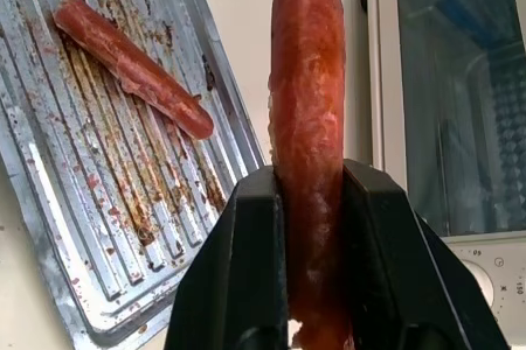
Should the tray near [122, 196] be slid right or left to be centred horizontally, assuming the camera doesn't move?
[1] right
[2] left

1

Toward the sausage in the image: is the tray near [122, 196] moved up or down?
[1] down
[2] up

2

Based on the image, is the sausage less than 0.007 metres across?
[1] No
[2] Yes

1

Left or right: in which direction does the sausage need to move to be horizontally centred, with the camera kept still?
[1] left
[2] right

2

